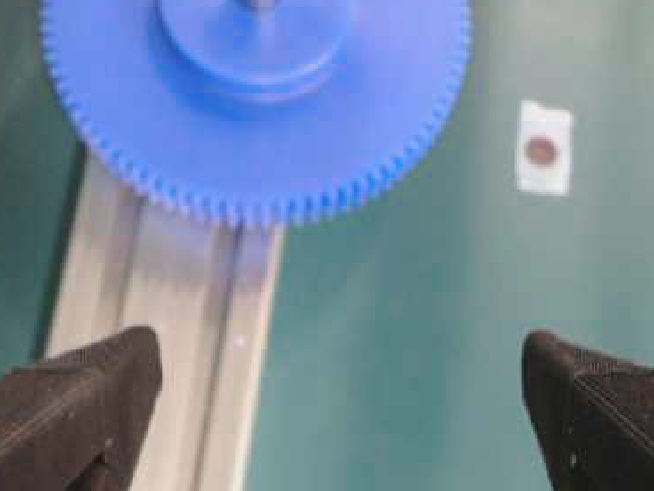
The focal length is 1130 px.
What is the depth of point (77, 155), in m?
0.36
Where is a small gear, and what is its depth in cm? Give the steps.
Location: (258, 52)
Opposite edges: (48, 60), (468, 60)
Span in pixels = 468 - 48 = 420 px
Physical span ≈ 11.8 cm
Distance = focal length × physical span / span in pixels = 1130 × 11.8 / 420 = 31.7 cm
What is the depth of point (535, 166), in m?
0.37
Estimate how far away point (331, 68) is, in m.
0.32
